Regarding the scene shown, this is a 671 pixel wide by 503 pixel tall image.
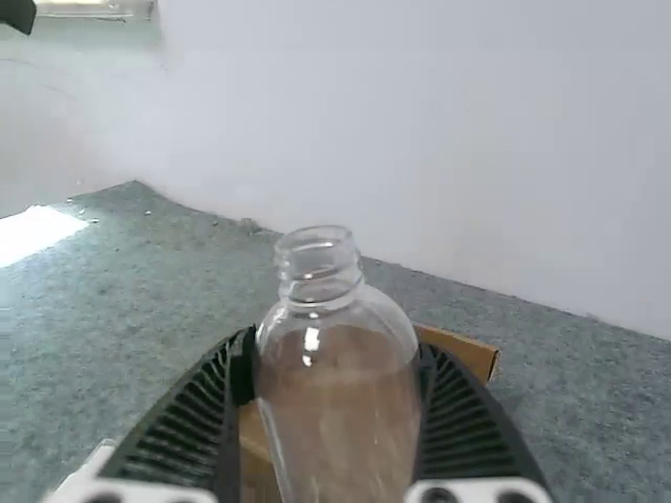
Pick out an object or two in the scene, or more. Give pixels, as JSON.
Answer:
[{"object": "clear bottle", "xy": [321, 303]}]

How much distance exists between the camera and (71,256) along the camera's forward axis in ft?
1.688

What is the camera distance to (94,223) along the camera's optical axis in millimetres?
592

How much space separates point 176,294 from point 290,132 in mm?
221

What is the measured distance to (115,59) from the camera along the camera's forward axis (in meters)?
0.637

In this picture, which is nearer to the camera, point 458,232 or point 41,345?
point 41,345

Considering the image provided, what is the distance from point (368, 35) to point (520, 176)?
7.79 inches

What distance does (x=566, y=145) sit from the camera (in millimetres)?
407

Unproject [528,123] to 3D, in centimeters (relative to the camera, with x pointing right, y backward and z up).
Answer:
(16.0, -41.5, 11.3)

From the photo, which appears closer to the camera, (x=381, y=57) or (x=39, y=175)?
(x=381, y=57)

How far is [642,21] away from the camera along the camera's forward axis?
35.3 cm

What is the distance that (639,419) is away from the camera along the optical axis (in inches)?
12.98

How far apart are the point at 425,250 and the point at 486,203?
3.39 inches

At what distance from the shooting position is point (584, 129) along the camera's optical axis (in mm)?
397

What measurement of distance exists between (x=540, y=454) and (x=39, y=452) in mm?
311

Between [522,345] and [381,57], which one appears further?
[381,57]

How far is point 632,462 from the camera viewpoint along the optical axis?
0.975 ft

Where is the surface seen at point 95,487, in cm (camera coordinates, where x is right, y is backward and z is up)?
(-3.8, -7.1, -3.6)
